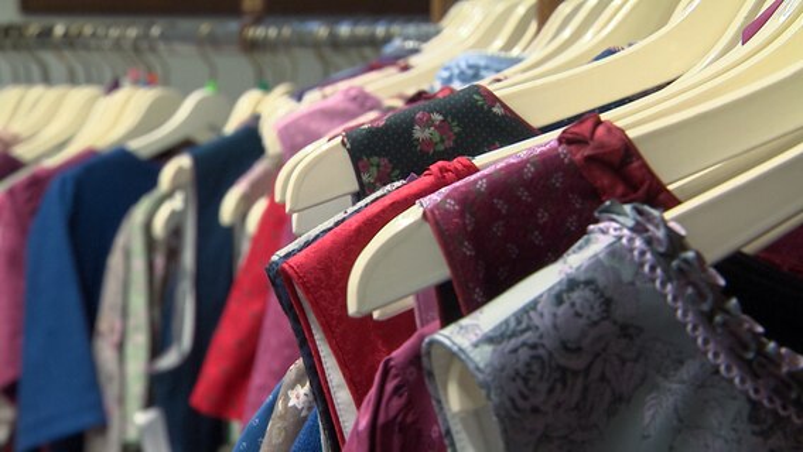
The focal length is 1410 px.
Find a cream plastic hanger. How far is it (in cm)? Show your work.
Position in the image: (136, 119)
Edges: (47, 163), (178, 93)
Span in the image = √((178 - 47)² + (163 - 93)²) = 149 px
Real span ≈ 21.3 cm
Depth = focal length · real span / span in the image = 1410 · 21.3 / 149 = 201.6 cm
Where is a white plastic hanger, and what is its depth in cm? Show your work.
Position in the image: (185, 125)
Edges: (135, 153), (228, 100)
Span in the image = √((228 - 135)² + (153 - 100)²) = 107 px
Real span ≈ 14.9 cm
Depth = focal length · real span / span in the image = 1410 · 14.9 / 107 = 196.3 cm
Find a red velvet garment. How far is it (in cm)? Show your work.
Position in the image: (332, 287)
Edges: (338, 439), (437, 163)
Span in the image = √((437 - 338)² + (439 - 163)²) = 293 px
Real span ≈ 21.9 cm
Depth = focal length · real span / span in the image = 1410 · 21.9 / 293 = 105.4 cm
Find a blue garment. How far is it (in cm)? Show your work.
Position in the image: (472, 68)
Edges: (436, 78), (523, 58)
Span in the image = √((523 - 436)² + (78 - 58)²) = 89 px
Real span ≈ 8.9 cm
Depth = focal length · real span / span in the image = 1410 · 8.9 / 89 = 141.0 cm
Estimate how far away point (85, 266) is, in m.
1.798
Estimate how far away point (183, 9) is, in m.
2.660
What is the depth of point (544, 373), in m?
0.923
